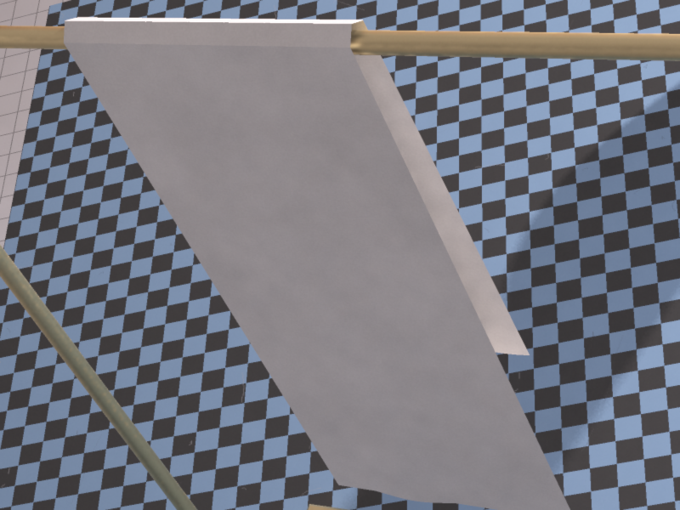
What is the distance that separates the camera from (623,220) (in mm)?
1212

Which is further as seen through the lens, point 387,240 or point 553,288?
point 553,288

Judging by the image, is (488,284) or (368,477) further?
(368,477)

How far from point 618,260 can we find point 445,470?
1.196ft

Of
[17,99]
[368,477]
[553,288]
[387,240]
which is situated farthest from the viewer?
[17,99]

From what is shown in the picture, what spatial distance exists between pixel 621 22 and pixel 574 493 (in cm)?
35.3

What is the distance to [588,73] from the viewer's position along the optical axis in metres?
1.299

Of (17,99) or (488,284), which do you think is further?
(17,99)

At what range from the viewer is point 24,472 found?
1255mm

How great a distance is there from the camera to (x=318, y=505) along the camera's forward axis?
3.760 ft

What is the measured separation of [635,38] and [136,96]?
19.2cm

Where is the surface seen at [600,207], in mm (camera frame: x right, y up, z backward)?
(154, 28, -1225)

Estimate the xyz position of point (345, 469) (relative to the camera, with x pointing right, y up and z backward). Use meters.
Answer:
(0.002, -0.093, -0.894)

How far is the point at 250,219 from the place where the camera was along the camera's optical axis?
76.1 cm

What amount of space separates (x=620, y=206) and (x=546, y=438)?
16.4 cm

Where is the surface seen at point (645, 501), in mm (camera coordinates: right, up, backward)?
(160, -129, -1084)

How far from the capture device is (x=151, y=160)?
2.473 ft

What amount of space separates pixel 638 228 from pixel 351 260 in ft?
1.568

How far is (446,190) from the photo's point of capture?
0.729 m

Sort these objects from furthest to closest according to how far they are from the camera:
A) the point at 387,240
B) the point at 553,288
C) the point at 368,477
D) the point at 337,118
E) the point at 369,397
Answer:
the point at 553,288 → the point at 368,477 → the point at 369,397 → the point at 387,240 → the point at 337,118

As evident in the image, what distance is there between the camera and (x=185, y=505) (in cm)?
100.4

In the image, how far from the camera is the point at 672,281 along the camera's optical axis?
117.0cm

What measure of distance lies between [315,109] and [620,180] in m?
0.568
